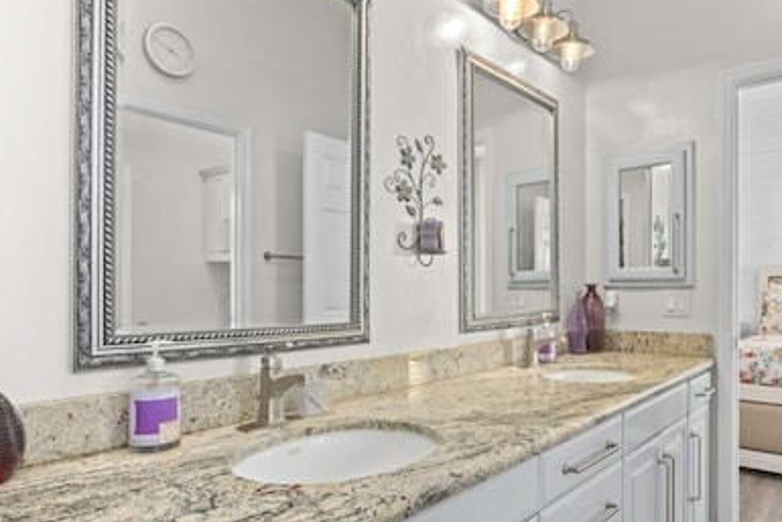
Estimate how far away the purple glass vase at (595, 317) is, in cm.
258.6
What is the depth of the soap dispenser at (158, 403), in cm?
103.2
